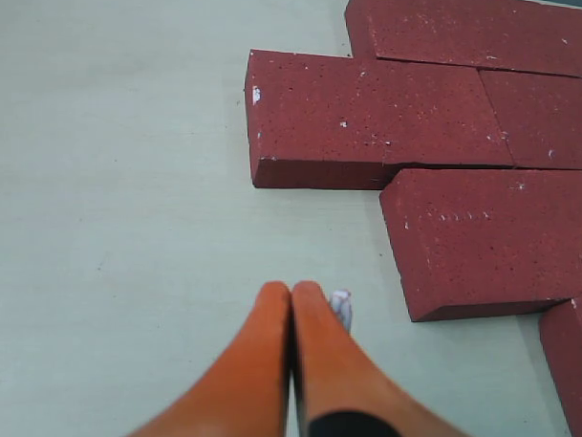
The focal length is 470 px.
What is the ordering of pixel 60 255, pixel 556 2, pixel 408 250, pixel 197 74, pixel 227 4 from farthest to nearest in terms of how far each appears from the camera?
pixel 556 2 → pixel 227 4 → pixel 197 74 → pixel 408 250 → pixel 60 255

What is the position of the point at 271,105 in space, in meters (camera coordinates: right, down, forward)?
(-0.017, -0.098, 0.402)

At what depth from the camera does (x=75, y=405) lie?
0.314 meters

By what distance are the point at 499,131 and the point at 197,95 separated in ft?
0.961

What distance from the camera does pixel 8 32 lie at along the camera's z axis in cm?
42.9

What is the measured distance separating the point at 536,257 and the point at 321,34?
0.324m

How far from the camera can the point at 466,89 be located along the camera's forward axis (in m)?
0.472

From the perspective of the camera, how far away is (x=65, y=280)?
1.136 feet

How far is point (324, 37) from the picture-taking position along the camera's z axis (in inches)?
20.91

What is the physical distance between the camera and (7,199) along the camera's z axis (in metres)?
0.361

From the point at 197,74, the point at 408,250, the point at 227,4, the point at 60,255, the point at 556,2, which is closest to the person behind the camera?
the point at 60,255

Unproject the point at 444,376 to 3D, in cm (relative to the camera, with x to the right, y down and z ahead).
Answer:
(12.2, 12.5, 38.6)

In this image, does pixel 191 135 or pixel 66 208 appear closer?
pixel 66 208

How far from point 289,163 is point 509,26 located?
345mm

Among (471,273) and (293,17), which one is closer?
(471,273)

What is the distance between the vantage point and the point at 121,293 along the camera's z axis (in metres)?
0.352

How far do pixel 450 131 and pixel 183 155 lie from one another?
24.7 cm

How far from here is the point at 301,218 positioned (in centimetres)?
41.8

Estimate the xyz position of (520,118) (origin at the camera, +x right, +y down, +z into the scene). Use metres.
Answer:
(0.228, -0.100, 0.470)

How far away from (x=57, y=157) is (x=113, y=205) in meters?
0.063

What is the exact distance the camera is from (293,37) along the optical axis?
51.9 centimetres

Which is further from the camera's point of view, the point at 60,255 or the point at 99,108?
the point at 99,108

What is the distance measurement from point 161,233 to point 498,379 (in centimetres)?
29.7
